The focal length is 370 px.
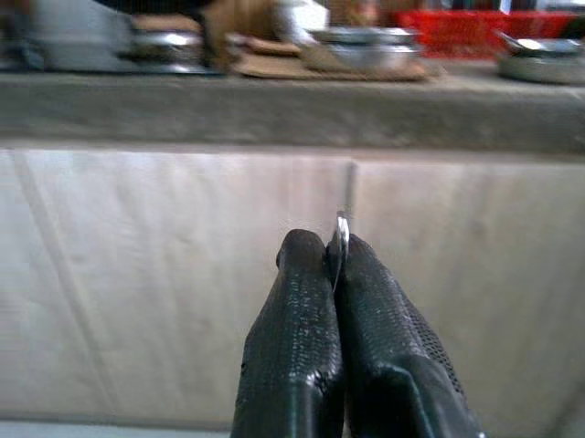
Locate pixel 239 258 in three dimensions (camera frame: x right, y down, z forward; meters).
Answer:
(-0.085, 0.069, 0.591)

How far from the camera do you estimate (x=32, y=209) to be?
1.875 ft

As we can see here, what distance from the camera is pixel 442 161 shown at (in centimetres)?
49.5

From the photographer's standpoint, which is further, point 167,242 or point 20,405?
point 20,405

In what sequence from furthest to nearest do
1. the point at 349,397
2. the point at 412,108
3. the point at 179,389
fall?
the point at 179,389 → the point at 412,108 → the point at 349,397

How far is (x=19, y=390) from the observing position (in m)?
0.825

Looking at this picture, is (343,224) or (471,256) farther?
(471,256)

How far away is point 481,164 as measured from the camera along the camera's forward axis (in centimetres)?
49.4

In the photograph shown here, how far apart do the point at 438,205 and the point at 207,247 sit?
1.151ft

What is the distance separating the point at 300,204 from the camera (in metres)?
0.536

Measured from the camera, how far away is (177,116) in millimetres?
479

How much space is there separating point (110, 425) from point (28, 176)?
0.654 meters

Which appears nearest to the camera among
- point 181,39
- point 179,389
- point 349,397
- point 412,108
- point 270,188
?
point 349,397

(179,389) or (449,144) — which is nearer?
(449,144)

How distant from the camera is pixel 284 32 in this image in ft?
2.770

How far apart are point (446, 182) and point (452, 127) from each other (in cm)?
7.6

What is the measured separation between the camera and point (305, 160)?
50.1 cm

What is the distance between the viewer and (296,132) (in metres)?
0.483

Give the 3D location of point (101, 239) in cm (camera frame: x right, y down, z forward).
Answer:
(-30.8, 3.9, 59.3)

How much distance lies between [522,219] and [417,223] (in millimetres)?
149

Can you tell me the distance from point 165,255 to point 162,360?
273mm

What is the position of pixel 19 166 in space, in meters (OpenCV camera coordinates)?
(-0.394, -0.070, 0.534)

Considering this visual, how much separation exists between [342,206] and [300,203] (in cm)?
6.0
